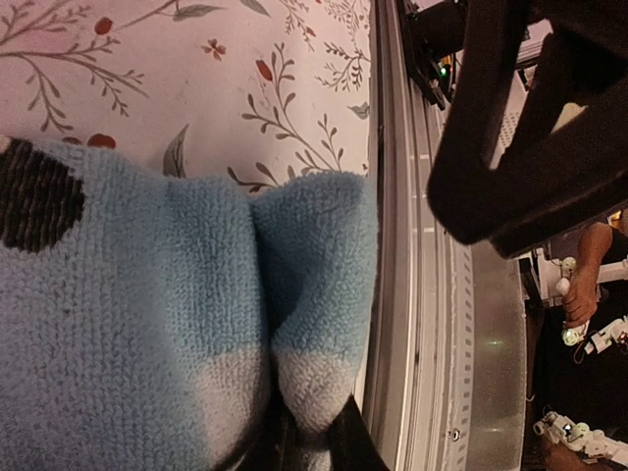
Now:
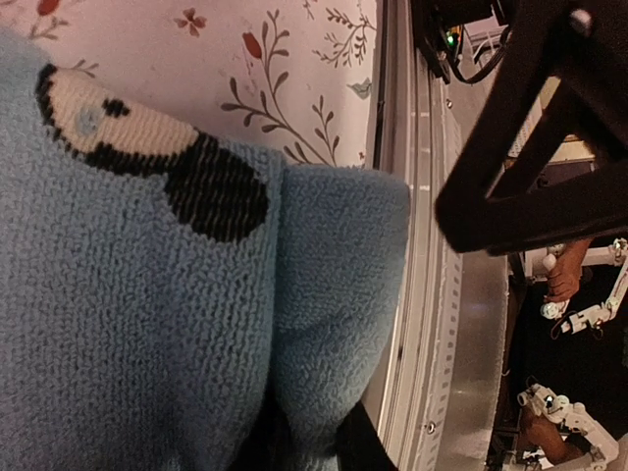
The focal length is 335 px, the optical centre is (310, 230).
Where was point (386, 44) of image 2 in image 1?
[380, 74]
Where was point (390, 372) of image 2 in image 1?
[407, 376]
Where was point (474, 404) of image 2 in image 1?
[499, 422]
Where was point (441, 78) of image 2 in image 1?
[435, 105]
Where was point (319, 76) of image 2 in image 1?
[322, 97]
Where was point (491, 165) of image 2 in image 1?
moved
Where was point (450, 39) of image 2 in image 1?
[443, 71]
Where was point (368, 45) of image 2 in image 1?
[364, 74]
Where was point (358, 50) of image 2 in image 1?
[355, 78]
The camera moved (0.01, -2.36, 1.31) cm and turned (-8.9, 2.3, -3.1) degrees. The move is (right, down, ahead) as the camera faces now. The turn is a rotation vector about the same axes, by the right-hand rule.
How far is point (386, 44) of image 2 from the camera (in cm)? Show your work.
Same point in image 1: (380, 74)
Lens distortion: too large to triangulate
Depth by eye ~ 19.9 cm
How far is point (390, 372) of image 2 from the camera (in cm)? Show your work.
Same point in image 1: (407, 376)
Lens distortion: too large to triangulate
Depth by eye ~ 16.7 cm
